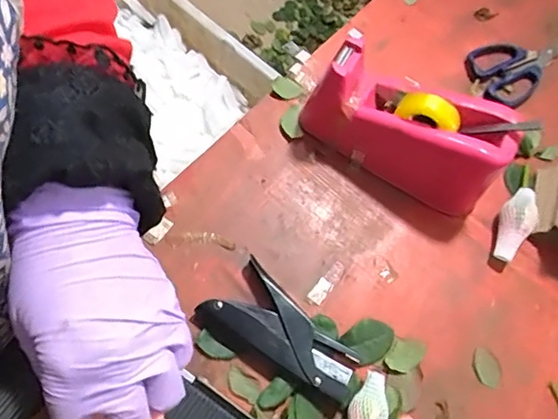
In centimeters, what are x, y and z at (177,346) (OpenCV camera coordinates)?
(-5.5, 7.4, 27.6)

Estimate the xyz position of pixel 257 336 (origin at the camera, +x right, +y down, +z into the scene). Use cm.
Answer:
(-1.9, 11.4, 45.6)

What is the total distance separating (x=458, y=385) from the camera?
476mm

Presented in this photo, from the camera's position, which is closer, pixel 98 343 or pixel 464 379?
pixel 98 343

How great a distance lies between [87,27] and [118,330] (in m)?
0.175

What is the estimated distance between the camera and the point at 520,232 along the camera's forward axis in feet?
1.665

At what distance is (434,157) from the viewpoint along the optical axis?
0.488 m

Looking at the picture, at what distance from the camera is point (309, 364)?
44.9cm

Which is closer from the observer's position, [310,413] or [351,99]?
[310,413]

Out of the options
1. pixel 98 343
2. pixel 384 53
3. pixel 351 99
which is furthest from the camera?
pixel 384 53

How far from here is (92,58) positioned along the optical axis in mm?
276

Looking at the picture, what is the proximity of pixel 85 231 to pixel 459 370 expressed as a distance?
0.374 metres

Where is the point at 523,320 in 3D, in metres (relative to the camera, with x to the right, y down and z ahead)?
(0.243, 0.111, 0.507)

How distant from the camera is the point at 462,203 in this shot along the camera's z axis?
522mm

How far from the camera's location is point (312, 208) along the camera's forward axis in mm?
532

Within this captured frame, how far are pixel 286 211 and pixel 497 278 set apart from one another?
0.738 feet

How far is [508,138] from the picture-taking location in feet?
1.504

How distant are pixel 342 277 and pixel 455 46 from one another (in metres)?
0.317

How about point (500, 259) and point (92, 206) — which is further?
point (500, 259)

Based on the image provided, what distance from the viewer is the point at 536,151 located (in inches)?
22.79

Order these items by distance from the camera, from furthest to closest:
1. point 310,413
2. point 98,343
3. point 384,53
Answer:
1. point 384,53
2. point 310,413
3. point 98,343

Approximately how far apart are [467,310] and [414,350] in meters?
0.069
